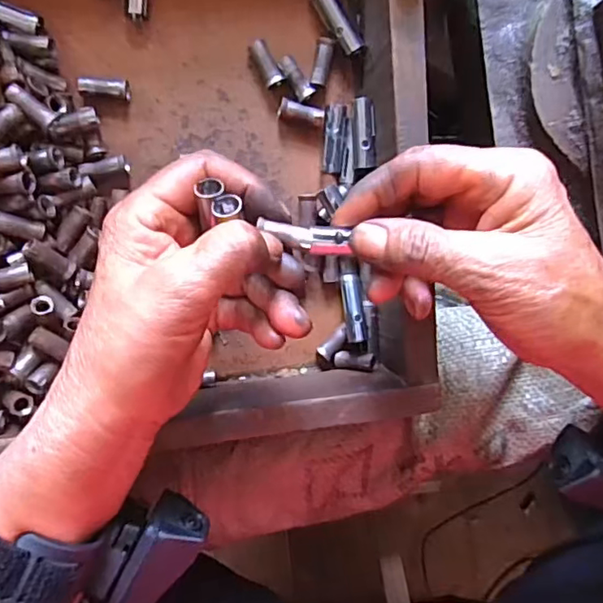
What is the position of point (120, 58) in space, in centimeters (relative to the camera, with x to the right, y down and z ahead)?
(-9.7, -13.1, 30.6)

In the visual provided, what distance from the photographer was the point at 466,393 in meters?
0.331

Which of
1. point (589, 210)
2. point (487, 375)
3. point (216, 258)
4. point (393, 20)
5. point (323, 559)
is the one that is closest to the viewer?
point (216, 258)

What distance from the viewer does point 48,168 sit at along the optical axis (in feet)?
0.929

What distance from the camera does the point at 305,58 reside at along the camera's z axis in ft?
1.041

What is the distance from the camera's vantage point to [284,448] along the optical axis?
345 mm

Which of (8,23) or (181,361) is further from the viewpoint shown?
(8,23)

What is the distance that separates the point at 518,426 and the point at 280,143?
0.222 metres

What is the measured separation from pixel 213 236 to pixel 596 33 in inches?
8.39

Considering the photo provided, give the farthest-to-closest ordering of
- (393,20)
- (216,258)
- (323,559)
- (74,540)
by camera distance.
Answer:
1. (323,559)
2. (393,20)
3. (74,540)
4. (216,258)

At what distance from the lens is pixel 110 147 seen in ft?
1.011

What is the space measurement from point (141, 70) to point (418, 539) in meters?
0.703

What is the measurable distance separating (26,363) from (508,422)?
27.6 centimetres

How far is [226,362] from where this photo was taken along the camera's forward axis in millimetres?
339

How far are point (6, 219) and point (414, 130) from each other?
202 mm

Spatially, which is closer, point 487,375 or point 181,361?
point 181,361

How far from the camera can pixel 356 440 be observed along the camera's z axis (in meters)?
0.343

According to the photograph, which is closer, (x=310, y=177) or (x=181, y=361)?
(x=181, y=361)

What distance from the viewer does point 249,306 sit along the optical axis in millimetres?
259

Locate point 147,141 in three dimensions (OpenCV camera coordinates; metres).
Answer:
(-0.085, -0.088, 0.313)

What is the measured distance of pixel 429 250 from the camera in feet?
0.735

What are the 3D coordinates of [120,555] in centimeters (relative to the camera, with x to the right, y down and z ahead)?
(-8.2, 11.6, 25.9)

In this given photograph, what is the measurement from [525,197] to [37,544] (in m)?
0.237
